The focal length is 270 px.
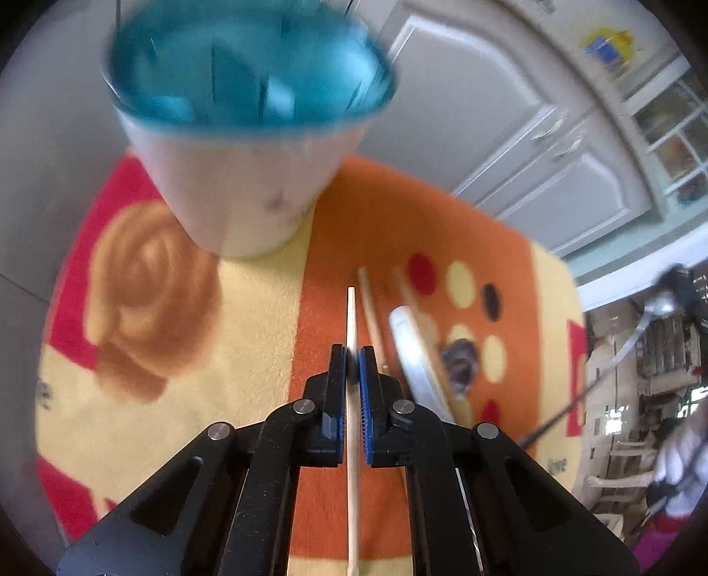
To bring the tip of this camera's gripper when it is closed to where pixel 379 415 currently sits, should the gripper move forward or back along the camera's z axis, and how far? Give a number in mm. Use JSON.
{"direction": "back", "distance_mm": 54}

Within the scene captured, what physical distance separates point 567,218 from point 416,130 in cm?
49.9

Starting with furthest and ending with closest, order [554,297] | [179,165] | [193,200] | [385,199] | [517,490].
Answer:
[554,297]
[385,199]
[193,200]
[179,165]
[517,490]

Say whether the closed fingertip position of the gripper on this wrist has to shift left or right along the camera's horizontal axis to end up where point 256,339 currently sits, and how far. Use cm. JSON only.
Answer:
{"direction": "left", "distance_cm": 5.4}

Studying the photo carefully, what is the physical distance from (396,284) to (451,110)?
0.399 m

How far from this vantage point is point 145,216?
0.471 feet

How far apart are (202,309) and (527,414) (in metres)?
0.296

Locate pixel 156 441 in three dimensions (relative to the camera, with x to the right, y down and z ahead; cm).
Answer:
(-11.1, 8.7, 10.9)

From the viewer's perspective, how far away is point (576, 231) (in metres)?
0.598

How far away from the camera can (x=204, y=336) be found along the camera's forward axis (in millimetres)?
140

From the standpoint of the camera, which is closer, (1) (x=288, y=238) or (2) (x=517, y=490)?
(2) (x=517, y=490)

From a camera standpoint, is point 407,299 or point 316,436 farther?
point 407,299

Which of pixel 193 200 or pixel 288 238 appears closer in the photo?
pixel 193 200

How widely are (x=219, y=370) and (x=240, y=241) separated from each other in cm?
7.3

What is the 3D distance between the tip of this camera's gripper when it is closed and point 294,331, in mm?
46

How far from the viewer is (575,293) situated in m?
0.318

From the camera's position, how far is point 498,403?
0.654 ft

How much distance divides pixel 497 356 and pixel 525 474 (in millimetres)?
188

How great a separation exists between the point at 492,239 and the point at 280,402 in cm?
25.1

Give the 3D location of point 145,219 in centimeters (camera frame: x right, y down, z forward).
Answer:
(-13.9, -4.8, 14.3)

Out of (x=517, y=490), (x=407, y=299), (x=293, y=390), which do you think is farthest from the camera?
(x=407, y=299)

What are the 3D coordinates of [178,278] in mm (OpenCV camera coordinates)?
(-105, -7, 143)

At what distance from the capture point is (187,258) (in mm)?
148

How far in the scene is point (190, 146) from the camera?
0.191ft

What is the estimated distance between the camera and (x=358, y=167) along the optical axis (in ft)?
0.715

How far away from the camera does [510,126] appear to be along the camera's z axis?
380 mm

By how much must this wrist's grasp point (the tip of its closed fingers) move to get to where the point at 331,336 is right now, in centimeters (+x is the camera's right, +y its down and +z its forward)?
(-1.1, -0.6, 3.7)
